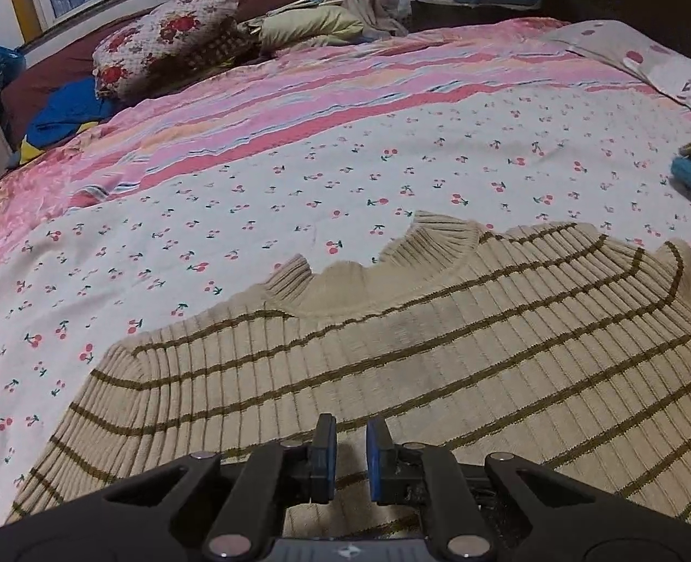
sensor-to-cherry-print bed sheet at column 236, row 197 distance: 394 mm.
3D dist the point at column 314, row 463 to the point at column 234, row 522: 42 mm.
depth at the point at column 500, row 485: 76 mm.
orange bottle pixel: Orange bottle not found.
